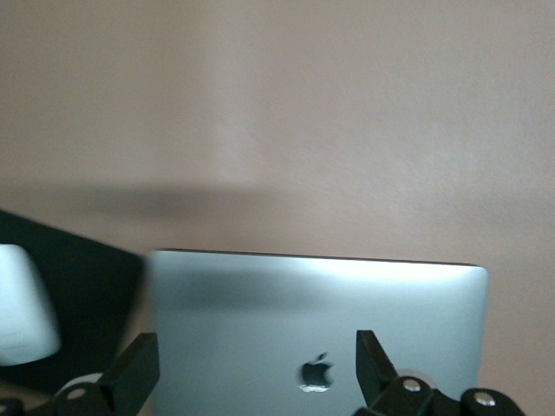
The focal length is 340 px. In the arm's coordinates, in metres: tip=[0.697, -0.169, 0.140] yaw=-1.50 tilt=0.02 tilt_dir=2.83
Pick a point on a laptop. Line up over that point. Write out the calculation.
Laptop: at (255, 328)
Where the gripper would land: (270, 263)
Error right in the picture: about -0.015 m
Error up in the picture: about -0.061 m
Picture right, in the arm's axes = (cos(yaw), sin(yaw)) = (cos(-1.50), sin(-1.50)) = (0.071, -0.997)
Picture up, in the arm's axes = (-sin(yaw), cos(yaw)) = (0.997, 0.071)
Move = error right * picture right + error up * picture up = -0.015 * (0.071, -0.997) + (-0.061) * (0.997, 0.071) = (-0.062, 0.011) m
New position = tip + move = (0.697, -0.169) + (-0.062, 0.011) = (0.635, -0.158) m
Length of the move = sqrt((-0.062)^2 + 0.011^2) = 0.063 m
Lined up before moving (within 0.02 m)? 0.063 >= 0.02, so no
